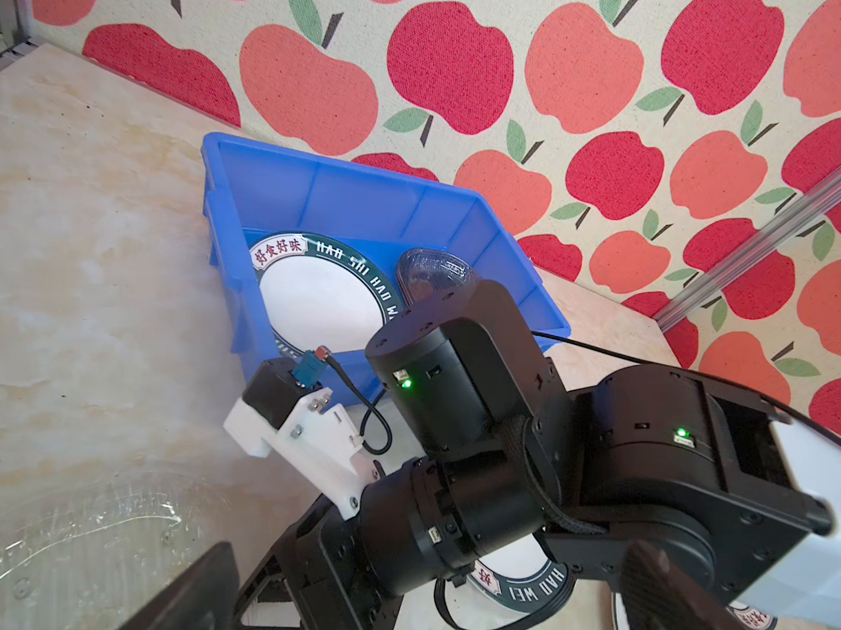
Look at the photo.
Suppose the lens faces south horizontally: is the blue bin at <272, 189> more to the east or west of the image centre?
East.
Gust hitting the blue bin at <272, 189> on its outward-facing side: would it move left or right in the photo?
Right.
